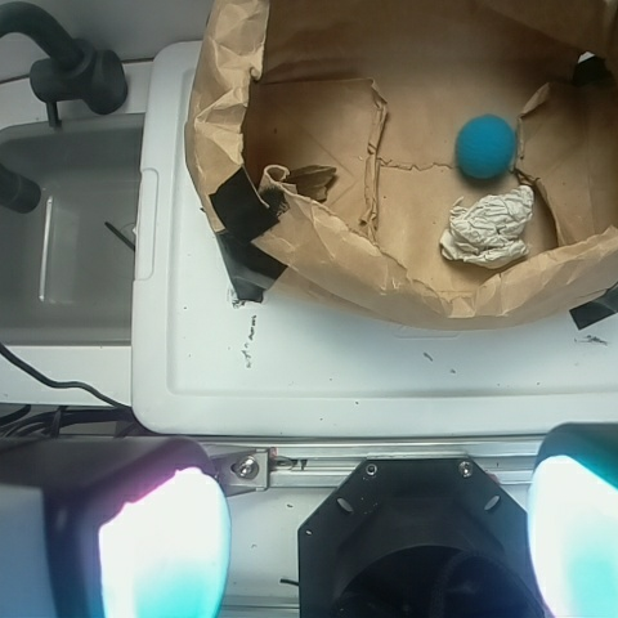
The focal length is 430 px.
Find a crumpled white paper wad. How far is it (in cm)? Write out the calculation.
Position in the image: (488, 227)
Edge pixels: (448, 221), (525, 229)
Apparent span = sqrt((525 - 448)^2 + (229 - 221)^2) = 77 px
True span ≈ 4.9 cm
Depth = focal length * true span / apparent span = 430 * 4.9 / 77 = 27.4 cm
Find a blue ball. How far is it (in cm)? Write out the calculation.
Position in the image: (486, 146)
Edge pixels: (486, 115), (486, 180)
Apparent span = 180 - 115 = 65 px
True span ≈ 4.2 cm
Depth = focal length * true span / apparent span = 430 * 4.2 / 65 = 27.8 cm
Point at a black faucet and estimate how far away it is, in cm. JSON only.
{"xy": [46, 77], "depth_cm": 29.4}
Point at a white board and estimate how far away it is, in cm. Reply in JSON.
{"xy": [420, 375], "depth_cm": 28.4}
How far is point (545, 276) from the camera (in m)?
0.182
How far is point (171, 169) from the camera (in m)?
0.303
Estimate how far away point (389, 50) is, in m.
0.297
